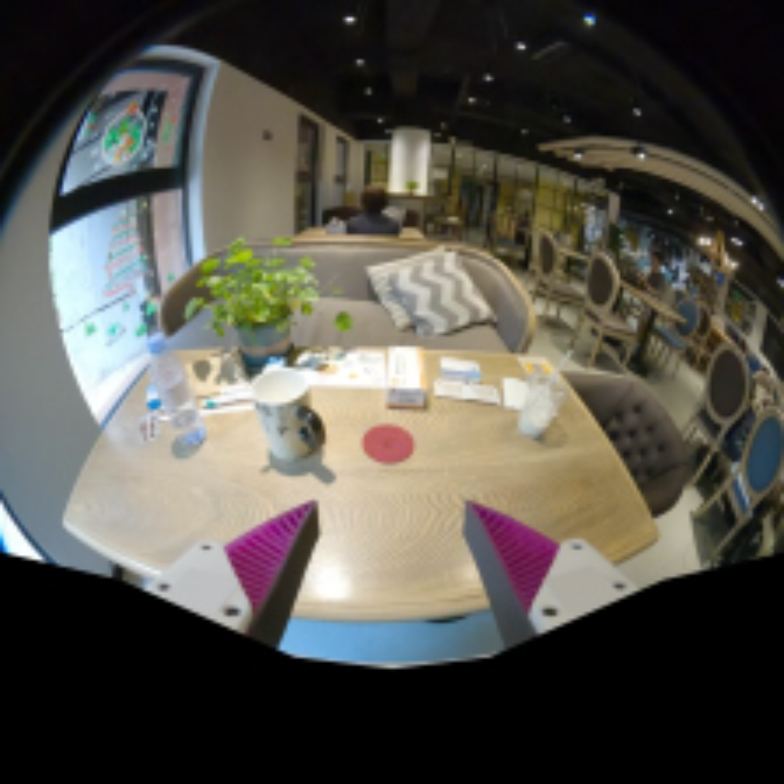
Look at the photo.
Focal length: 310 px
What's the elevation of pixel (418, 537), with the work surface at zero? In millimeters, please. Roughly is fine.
0 mm
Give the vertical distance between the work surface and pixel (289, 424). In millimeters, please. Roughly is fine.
85 mm
